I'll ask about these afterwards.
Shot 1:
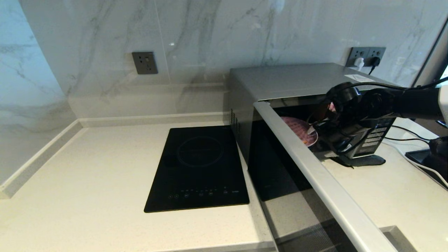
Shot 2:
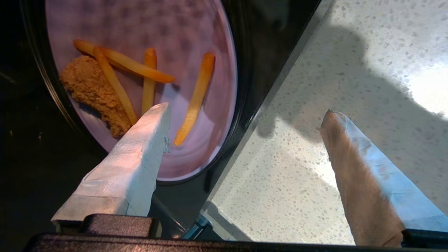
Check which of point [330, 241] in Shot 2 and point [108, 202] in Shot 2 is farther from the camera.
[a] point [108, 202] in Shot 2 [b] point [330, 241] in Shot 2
b
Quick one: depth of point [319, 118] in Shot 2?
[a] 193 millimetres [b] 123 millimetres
a
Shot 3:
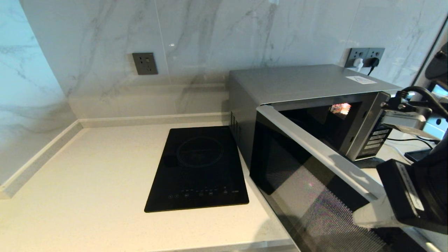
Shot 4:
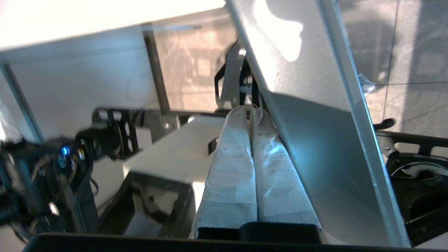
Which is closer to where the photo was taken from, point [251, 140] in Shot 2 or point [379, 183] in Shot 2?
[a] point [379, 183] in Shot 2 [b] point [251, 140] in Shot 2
a
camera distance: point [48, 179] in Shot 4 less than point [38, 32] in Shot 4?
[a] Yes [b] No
a
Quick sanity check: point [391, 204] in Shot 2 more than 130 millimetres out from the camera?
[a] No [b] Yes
a
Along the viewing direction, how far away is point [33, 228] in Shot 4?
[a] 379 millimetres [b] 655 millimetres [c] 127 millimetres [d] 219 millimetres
a
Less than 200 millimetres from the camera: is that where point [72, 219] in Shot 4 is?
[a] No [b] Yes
a
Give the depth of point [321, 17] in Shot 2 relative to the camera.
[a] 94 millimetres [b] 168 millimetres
b
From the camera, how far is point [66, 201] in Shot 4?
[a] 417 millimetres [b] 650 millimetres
a
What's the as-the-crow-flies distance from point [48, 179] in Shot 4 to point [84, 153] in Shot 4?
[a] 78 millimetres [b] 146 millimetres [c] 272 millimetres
a
